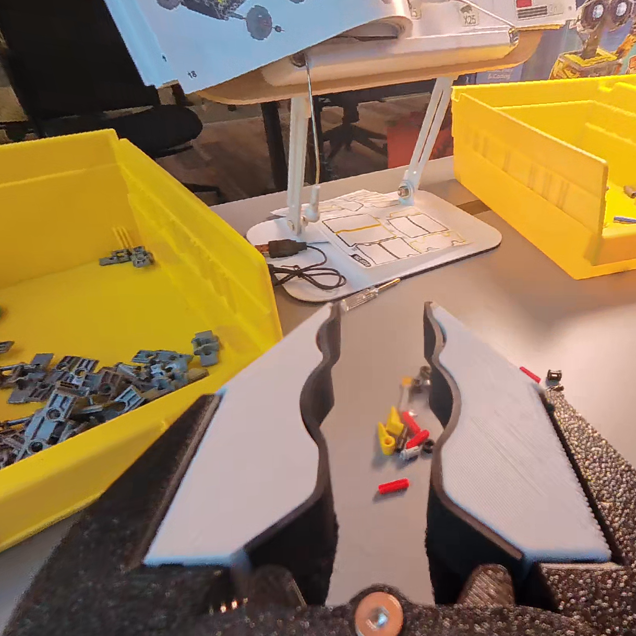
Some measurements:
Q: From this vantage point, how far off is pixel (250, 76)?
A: Approx. 27.4 cm
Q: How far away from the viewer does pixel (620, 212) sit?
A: Approx. 42.6 cm
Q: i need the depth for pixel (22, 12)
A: Approx. 177.7 cm
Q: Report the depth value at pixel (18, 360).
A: Approx. 32.6 cm
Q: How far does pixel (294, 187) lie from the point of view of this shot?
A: Approx. 38.6 cm
